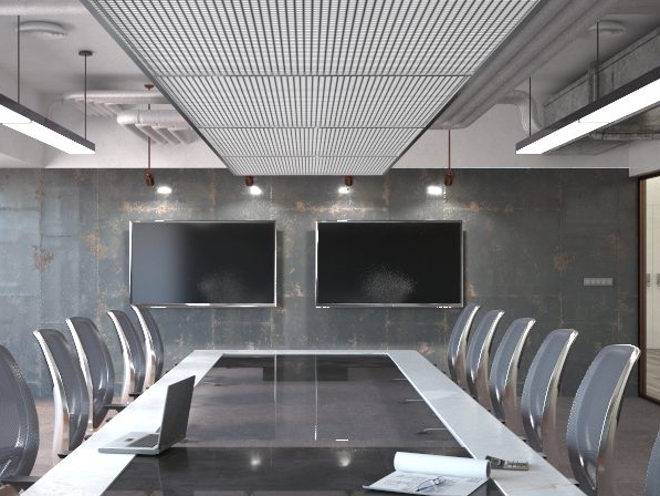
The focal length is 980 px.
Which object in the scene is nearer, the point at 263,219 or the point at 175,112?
the point at 175,112

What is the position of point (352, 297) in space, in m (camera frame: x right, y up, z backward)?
(0.24, -0.54, -10.78)

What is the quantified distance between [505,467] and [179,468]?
1.23 m

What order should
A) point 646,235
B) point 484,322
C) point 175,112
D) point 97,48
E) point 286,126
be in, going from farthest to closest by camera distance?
point 646,235, point 175,112, point 97,48, point 484,322, point 286,126

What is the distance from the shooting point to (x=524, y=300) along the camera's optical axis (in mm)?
10946

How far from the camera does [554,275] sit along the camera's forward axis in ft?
36.0

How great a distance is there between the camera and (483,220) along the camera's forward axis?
1095cm

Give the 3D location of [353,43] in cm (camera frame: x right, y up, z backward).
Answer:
(8, 73, -354)

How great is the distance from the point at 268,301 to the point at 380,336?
1.31m

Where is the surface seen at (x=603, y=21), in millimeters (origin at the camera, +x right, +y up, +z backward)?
(2077, 1721, -7540)

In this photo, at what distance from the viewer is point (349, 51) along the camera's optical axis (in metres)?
3.67

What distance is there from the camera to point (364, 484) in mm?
3456

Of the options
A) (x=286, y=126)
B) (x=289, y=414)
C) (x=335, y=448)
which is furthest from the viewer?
(x=286, y=126)

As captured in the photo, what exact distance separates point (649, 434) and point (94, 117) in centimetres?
661

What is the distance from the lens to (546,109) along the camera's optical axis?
35.6 feet

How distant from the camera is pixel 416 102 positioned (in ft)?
16.0

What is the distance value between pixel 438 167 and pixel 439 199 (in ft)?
1.17

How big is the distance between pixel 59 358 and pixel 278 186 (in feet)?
19.7

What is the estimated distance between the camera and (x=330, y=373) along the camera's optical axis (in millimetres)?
6746

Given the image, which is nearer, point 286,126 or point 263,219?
point 286,126

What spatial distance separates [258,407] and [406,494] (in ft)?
6.51

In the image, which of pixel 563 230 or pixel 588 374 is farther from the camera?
pixel 563 230

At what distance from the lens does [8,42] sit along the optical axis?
818cm
